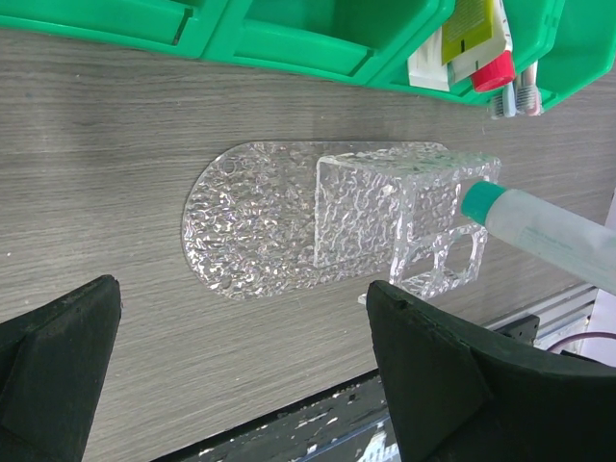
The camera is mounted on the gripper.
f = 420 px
Query: Say whether the arm needs to shift left or right to align with the red cap.
Result: right
Query: What's the approach distance from the fingertips to the red cap? Report lengths in cm.
Result: 18.7 cm
